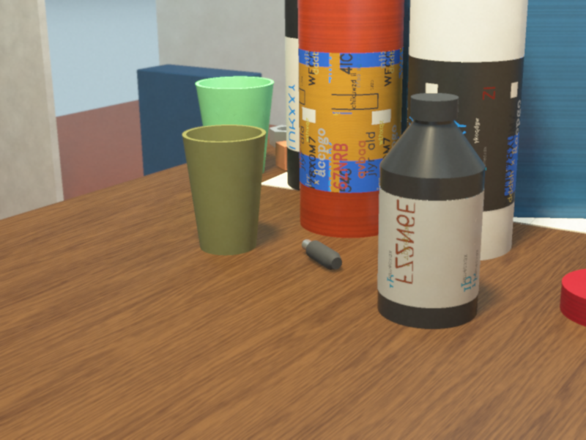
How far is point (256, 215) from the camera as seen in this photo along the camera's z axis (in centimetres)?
71.3

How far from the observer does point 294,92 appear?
2.811 feet

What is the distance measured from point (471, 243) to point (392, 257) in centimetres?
5.1

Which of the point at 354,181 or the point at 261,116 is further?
the point at 261,116

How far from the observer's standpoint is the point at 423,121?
0.552 meters

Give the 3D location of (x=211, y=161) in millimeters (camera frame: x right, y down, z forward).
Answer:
(-63, -45, 677)

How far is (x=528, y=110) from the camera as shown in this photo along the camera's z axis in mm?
760

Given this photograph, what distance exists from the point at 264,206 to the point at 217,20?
17.036 ft

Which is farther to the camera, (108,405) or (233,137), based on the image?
(233,137)

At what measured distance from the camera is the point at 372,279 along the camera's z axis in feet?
2.146

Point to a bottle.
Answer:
[430,221]

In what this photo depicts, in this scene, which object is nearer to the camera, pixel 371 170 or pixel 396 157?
pixel 396 157

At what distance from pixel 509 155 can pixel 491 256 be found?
0.081 metres

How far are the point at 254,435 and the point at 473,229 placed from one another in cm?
20.3

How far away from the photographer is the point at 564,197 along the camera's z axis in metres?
0.780

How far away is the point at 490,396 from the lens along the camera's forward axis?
0.486m

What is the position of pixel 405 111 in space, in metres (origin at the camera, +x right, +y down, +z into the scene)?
(0.099, -0.096, 0.776)

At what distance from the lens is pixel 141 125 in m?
3.260
